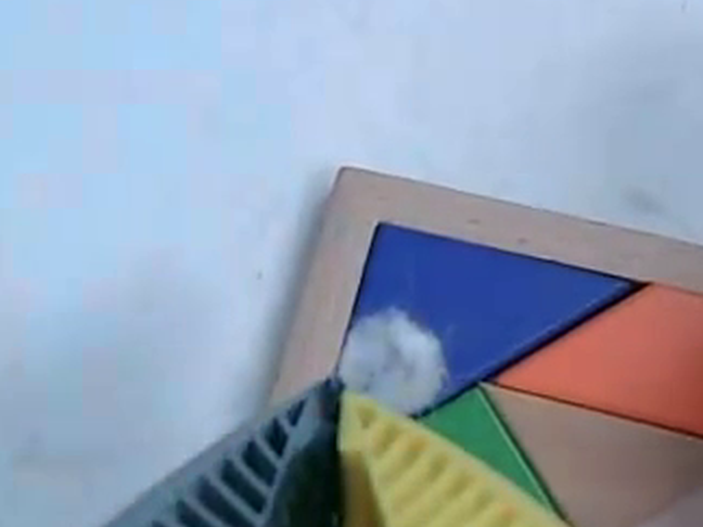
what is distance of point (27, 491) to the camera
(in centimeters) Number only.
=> 17.7
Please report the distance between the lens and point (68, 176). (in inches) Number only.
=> 7.7
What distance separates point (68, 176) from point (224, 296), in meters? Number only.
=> 0.040
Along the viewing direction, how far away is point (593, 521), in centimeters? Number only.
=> 16.7
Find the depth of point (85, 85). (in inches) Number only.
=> 7.9
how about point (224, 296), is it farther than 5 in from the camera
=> Yes
